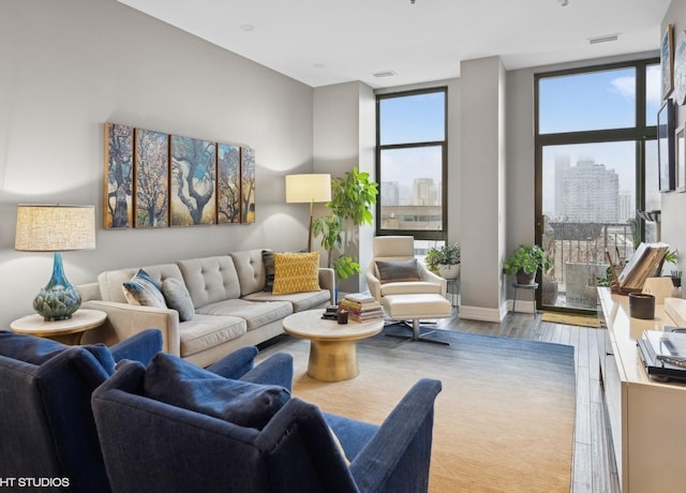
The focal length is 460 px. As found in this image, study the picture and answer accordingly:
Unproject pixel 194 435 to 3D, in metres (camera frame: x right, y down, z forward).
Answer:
(-0.32, 0.40, 0.98)

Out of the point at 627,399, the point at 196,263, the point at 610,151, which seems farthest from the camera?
the point at 610,151

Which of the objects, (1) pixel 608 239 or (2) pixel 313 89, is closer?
(1) pixel 608 239

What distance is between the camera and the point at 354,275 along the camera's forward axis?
6207 mm

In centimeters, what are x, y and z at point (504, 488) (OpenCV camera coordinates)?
(73, 109, 209)

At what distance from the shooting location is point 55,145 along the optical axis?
3307mm

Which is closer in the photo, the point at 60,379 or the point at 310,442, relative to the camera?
the point at 310,442

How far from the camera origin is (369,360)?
3908mm

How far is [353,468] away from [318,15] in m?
3.82

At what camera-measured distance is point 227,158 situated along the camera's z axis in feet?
15.8

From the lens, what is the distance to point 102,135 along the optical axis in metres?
3.61

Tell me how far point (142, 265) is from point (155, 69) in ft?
5.64

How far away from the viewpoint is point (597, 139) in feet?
17.4

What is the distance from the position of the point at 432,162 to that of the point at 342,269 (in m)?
1.91

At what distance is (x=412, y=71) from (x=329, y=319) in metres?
3.52

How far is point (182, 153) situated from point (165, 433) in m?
3.66

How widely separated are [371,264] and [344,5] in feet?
8.51

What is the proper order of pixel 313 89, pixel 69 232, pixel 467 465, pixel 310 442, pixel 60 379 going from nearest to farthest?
pixel 310 442 < pixel 60 379 < pixel 467 465 < pixel 69 232 < pixel 313 89

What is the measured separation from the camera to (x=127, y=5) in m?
3.76

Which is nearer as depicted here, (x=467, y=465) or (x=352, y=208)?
(x=467, y=465)

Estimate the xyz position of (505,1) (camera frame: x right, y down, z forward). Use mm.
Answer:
(1330, -2007, 3793)

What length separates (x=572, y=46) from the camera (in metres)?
4.83

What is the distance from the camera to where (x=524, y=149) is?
223 inches
